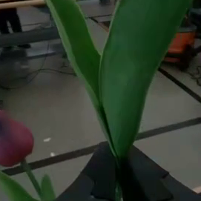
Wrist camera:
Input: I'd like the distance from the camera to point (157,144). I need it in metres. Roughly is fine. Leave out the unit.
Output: 1.82
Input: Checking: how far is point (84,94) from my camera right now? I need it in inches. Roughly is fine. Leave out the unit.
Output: 97
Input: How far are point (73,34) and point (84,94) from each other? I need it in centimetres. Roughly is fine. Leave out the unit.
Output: 237
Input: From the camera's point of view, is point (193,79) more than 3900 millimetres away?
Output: No
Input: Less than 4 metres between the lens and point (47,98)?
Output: Yes
